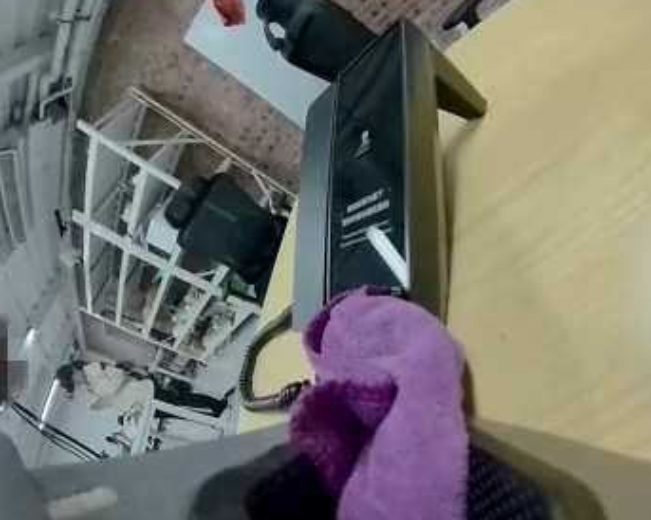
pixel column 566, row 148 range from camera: 109 millimetres
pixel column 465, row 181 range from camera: 166 millimetres
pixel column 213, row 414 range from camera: 2473 millimetres
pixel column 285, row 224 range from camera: 1828 millimetres
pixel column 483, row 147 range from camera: 170 millimetres
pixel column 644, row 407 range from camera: 41 millimetres
